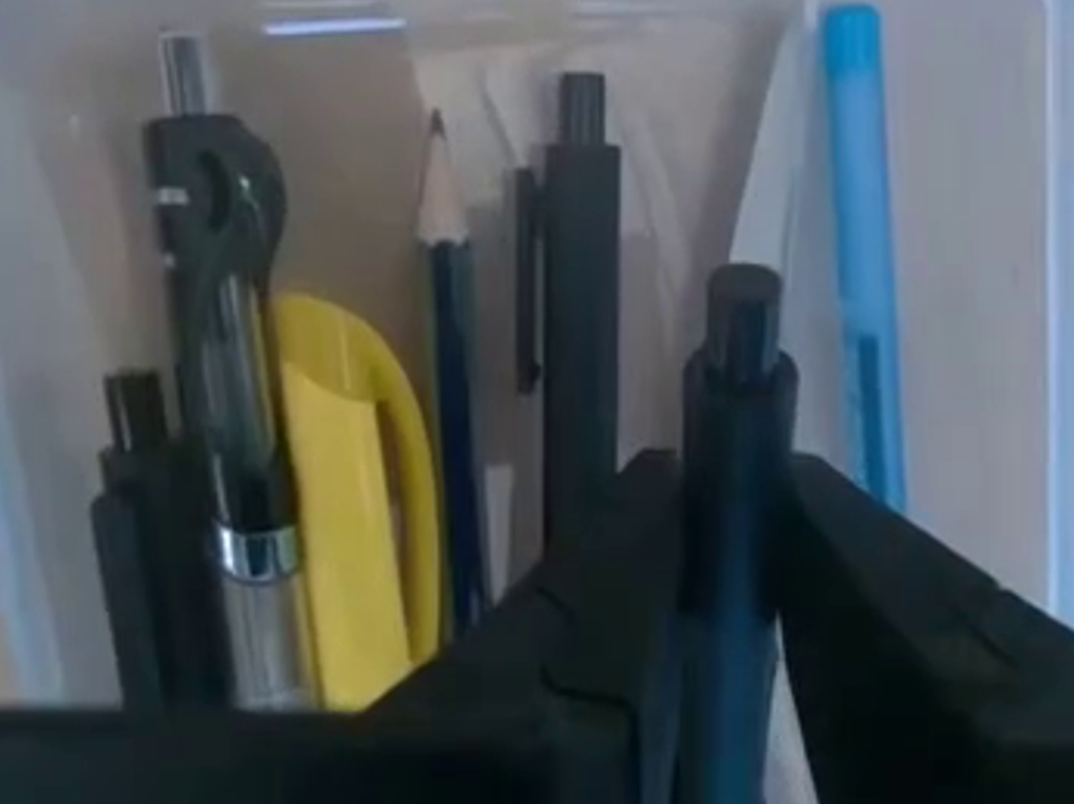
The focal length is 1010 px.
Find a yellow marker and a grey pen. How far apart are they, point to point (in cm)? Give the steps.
Yellow marker: at (370, 591), depth ≈ 12.4 cm
Grey pen: at (212, 166), depth ≈ 11.3 cm
Difference across the image ≈ 5.3 cm
Depth difference = 12.4 − 11.3 = 1.1 cm
Straight-line distance = √(difference across the image² + depth difference²) = √(5.3² + 1.1²) = 5.4 cm
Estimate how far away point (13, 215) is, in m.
0.114
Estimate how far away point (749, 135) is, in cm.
14.0
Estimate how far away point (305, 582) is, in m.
0.122
